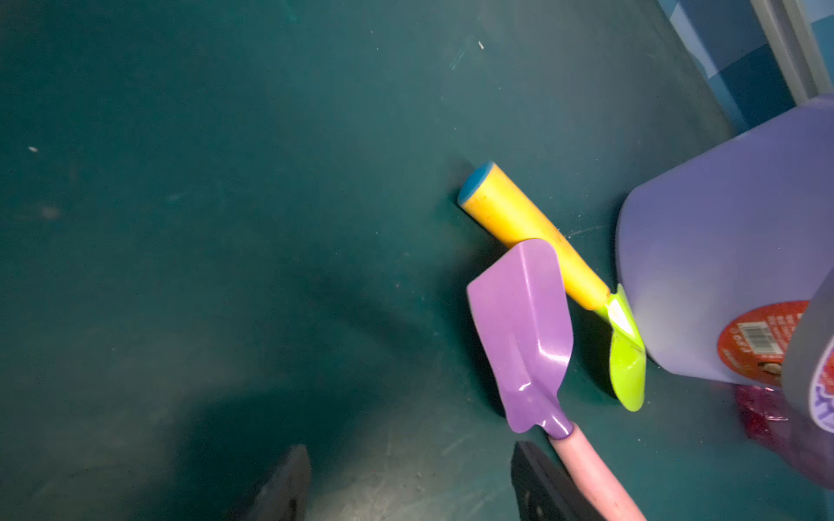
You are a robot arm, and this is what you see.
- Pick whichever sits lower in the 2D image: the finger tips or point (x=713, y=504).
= point (x=713, y=504)
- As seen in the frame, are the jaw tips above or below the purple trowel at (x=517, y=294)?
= below
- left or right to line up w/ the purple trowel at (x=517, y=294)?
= right
